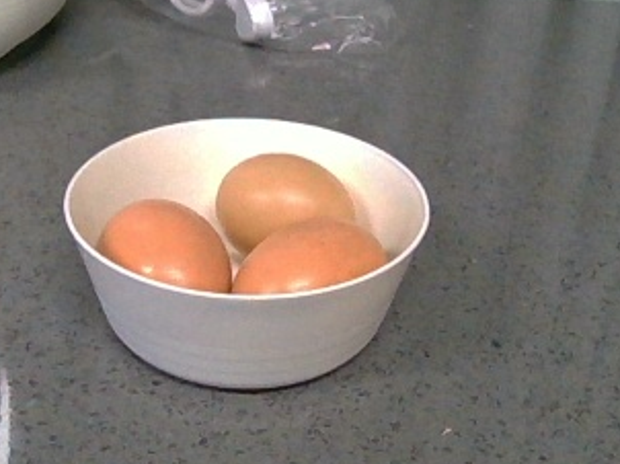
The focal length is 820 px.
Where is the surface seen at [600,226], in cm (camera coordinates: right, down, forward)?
(12.4, -0.2, 36.2)

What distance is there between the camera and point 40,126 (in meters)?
0.42

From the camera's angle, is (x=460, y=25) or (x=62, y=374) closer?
(x=62, y=374)

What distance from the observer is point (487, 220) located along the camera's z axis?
0.36 metres

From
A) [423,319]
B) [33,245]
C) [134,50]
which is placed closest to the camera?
[423,319]

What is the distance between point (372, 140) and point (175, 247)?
19.7 centimetres

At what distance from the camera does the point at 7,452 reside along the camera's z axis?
0.742 ft

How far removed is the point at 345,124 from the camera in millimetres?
442

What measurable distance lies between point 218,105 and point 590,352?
9.82 inches

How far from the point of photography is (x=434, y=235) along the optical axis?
348mm

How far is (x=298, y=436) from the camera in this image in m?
0.24

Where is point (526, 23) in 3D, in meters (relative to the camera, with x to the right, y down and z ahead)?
(0.160, -0.155, 0.622)

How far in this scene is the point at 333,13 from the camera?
1.751 feet

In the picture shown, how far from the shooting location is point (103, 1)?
2.036ft

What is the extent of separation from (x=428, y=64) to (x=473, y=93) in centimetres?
5.2

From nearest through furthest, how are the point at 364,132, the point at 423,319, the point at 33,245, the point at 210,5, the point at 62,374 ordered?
the point at 62,374
the point at 423,319
the point at 33,245
the point at 364,132
the point at 210,5

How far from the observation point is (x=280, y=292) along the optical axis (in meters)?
0.24

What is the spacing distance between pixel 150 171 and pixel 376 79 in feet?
0.78

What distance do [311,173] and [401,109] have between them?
0.18 m

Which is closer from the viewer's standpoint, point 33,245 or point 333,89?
point 33,245

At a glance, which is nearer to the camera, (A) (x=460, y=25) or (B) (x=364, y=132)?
(B) (x=364, y=132)

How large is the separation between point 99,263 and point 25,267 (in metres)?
0.09

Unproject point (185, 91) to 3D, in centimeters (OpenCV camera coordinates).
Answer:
(-7.2, -8.2, 47.0)
